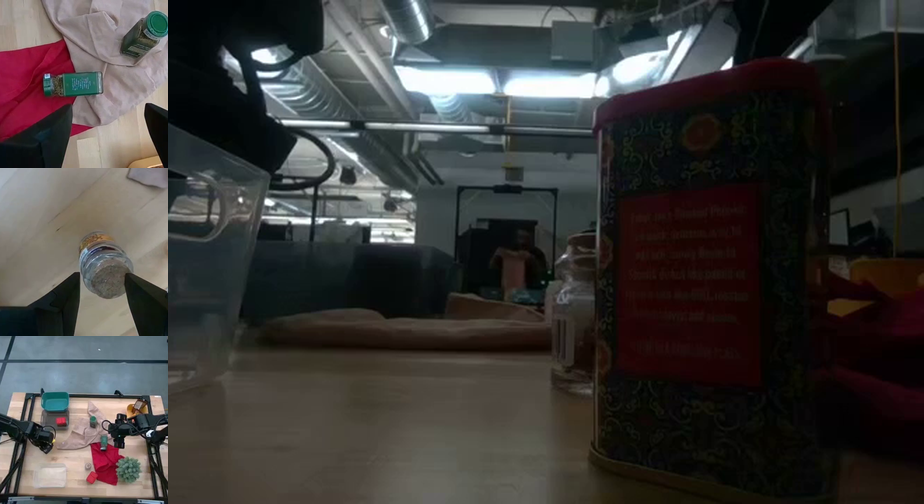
Where does the red cloth seen at <2, 93> sit, left or right, with respect to the gripper? Left
Checking: how far is the red cloth seen at <2, 93> from my camera right now? 0.262 meters
